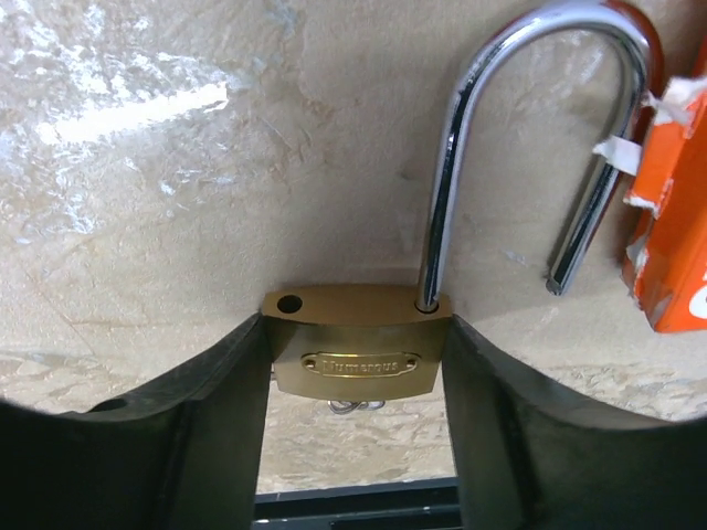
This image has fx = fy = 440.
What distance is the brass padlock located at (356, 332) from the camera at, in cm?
From the viewpoint of this photo, the brass padlock located at (356, 332) is 12.7 centimeters away.
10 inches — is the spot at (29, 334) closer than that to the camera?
yes
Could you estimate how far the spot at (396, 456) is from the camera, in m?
Looking through the camera, the spot at (396, 456) is about 0.232 meters away.
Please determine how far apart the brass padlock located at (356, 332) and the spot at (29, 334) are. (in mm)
Taking depth into account, the brass padlock located at (356, 332) and the spot at (29, 334) are 122 millimeters apart.
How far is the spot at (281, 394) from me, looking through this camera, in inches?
The spot at (281, 394) has a depth from the camera of 7.3 inches.
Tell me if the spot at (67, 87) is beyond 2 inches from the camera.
yes
